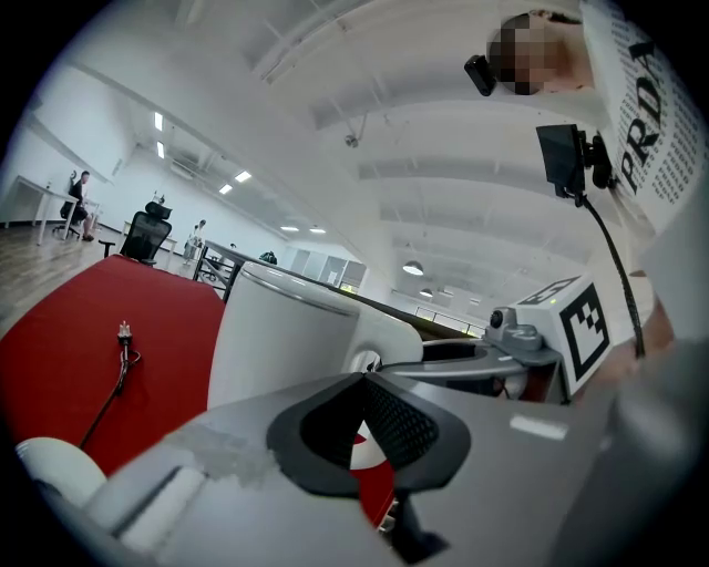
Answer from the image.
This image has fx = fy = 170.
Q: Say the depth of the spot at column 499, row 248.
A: 346 cm
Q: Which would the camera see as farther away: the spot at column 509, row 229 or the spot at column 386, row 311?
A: the spot at column 509, row 229
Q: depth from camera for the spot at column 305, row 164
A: 234 cm
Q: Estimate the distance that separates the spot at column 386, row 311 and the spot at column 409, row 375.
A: 27 cm
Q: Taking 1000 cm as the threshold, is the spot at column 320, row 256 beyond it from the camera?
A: no
